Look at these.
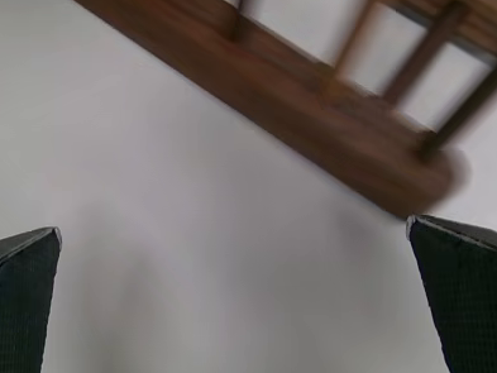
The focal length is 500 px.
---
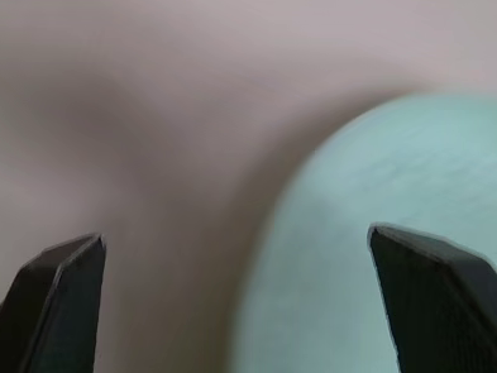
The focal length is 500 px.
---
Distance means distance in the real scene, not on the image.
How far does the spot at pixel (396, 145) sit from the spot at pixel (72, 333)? Measured point to point, the spot at pixel (72, 333) and the spot at pixel (396, 145) are 5.1 inches apart.
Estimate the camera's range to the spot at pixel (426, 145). The camera sees the spot at pixel (426, 145) at a depth of 7.2 inches.
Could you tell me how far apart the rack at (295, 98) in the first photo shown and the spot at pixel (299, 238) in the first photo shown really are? As the crow flies, the rack at (295, 98) in the first photo shown to the spot at pixel (299, 238) in the first photo shown is 1.8 inches.
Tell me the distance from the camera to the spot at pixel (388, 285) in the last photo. The z-distance from the camera to the spot at pixel (388, 285) in the last photo is 3.8 inches.
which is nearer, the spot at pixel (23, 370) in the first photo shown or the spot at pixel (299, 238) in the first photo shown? Weighing the spot at pixel (23, 370) in the first photo shown against the spot at pixel (299, 238) in the first photo shown for camera distance, the nearer is the spot at pixel (23, 370) in the first photo shown.
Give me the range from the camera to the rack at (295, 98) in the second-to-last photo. Along the camera's viewing axis, the rack at (295, 98) in the second-to-last photo is 6.7 inches out.
